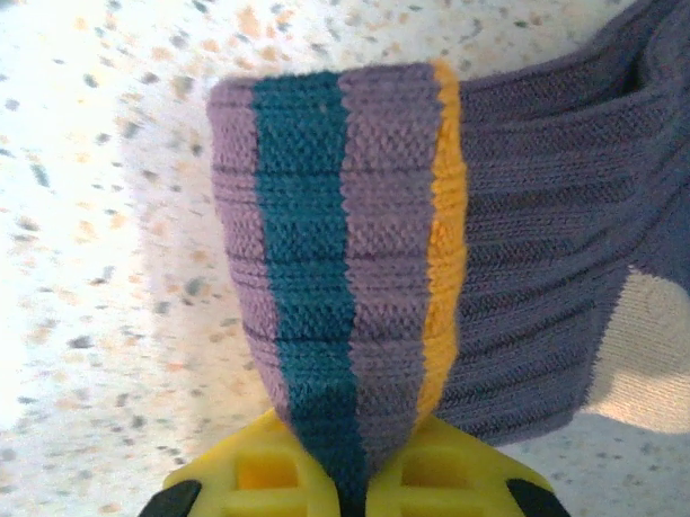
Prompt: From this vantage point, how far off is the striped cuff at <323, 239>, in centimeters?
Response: Its depth is about 5.9 cm.

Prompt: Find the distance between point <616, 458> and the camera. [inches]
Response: Roughly 5.5 in from the viewpoint.

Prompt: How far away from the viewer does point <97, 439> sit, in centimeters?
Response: I'd estimate 9.4 cm.

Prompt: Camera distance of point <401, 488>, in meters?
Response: Maybe 0.060 m.

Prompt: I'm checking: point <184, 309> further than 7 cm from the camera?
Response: yes

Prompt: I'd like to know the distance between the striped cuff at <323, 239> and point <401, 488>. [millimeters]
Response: approx 36 mm

